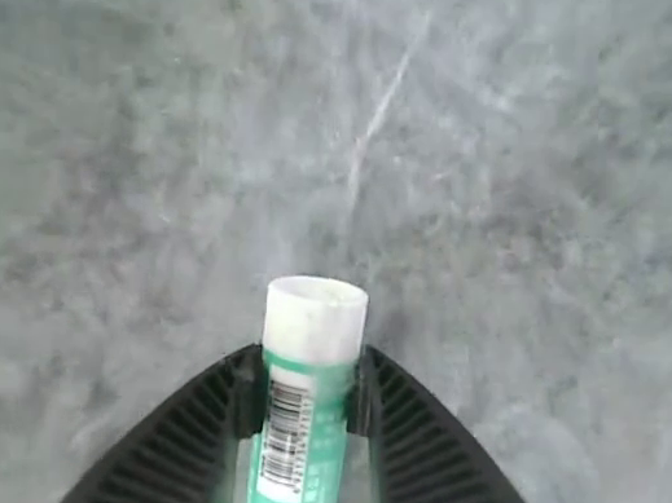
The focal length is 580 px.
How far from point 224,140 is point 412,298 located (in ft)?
0.189

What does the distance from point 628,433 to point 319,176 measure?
0.334ft

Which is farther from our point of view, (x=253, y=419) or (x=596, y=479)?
(x=596, y=479)

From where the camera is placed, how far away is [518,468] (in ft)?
0.493

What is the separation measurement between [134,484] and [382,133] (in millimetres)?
87

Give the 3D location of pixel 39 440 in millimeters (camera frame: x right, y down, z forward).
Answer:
(-77, 49, 152)

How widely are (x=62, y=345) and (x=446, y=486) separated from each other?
103mm

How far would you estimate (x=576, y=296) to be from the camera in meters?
0.140

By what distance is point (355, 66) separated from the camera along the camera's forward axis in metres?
0.129

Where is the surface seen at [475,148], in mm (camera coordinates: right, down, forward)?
(32, -23, 133)

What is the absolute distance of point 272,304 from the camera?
120 mm

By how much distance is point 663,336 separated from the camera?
0.464 feet

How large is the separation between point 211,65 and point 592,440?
0.130 m

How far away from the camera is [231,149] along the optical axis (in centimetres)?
13.4

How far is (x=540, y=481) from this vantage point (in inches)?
5.93

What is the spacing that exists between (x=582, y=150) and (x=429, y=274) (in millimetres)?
44

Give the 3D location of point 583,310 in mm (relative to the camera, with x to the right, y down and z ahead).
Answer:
(60, 14, 140)

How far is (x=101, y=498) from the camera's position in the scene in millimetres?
83

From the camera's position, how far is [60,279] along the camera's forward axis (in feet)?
0.466
